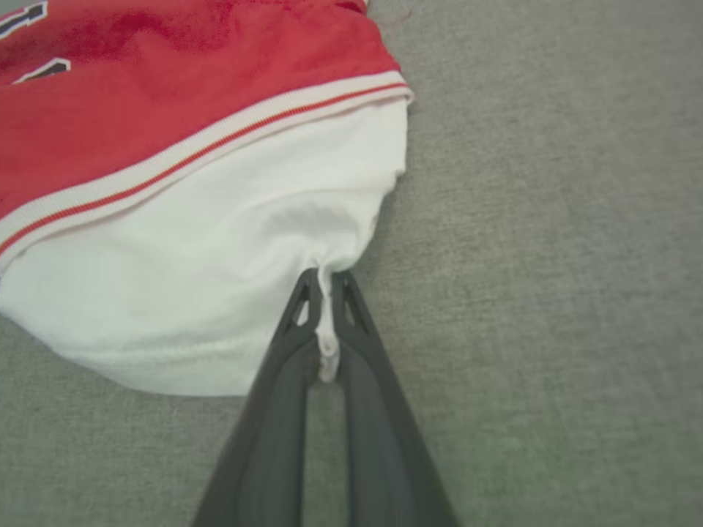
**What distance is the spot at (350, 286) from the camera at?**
97 millimetres.

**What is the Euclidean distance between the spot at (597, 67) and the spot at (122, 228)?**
185 millimetres.

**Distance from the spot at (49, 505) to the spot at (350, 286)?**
119 millimetres.

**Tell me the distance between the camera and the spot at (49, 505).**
104 millimetres.

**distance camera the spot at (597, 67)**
137 millimetres.

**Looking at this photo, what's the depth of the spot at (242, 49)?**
148 millimetres.

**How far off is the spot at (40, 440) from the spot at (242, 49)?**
167 millimetres.

